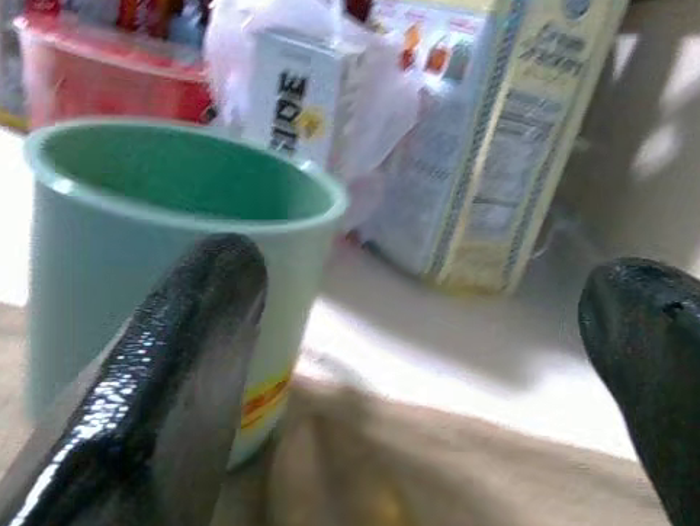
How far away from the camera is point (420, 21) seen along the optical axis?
0.994ft

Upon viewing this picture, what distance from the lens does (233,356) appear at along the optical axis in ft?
0.276

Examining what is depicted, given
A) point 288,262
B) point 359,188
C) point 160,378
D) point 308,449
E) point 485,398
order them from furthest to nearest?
point 359,188, point 485,398, point 308,449, point 288,262, point 160,378

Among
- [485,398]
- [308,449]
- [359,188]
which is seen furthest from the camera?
[359,188]

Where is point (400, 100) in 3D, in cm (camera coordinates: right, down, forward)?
(2.4, -7.8, 27.7)

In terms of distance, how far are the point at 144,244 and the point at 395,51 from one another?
0.678 ft

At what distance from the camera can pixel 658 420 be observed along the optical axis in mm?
79

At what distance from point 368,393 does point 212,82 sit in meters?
0.165

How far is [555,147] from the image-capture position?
0.298 metres

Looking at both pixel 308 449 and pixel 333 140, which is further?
pixel 333 140

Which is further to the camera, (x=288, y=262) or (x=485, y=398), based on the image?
(x=485, y=398)

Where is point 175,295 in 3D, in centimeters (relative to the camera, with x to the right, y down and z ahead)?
(-2.2, 0.4, 7.6)

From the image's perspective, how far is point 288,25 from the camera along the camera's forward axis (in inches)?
10.04

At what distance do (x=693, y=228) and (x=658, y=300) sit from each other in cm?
22.5

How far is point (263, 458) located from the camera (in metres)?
0.169

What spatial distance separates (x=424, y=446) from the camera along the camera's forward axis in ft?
0.626

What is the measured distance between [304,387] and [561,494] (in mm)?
91

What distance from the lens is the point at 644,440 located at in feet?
0.275

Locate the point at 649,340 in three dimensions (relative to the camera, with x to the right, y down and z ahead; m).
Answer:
(0.042, 0.011, 0.080)

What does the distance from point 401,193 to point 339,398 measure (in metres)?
0.136

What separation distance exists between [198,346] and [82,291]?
2.96 inches

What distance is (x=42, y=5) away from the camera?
0.354 metres

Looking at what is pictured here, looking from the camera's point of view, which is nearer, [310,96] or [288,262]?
[288,262]
